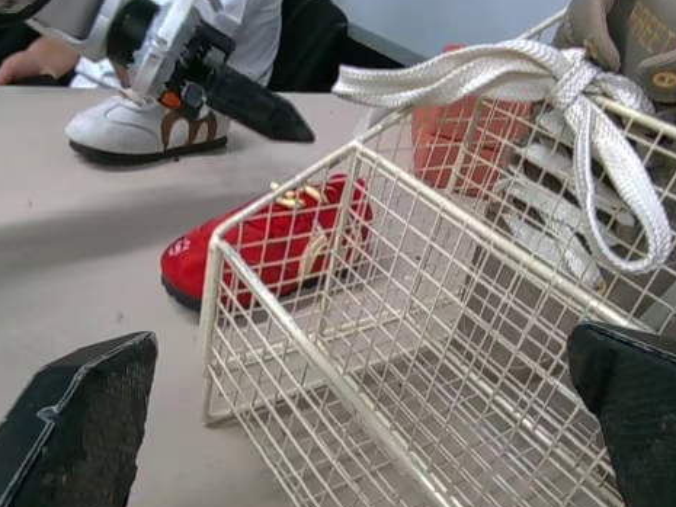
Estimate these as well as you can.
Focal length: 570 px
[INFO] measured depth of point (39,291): 33.4 cm
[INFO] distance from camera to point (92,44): 35.0 cm
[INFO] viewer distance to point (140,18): 34.9 cm
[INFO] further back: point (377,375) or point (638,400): point (377,375)
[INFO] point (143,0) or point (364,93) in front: point (364,93)
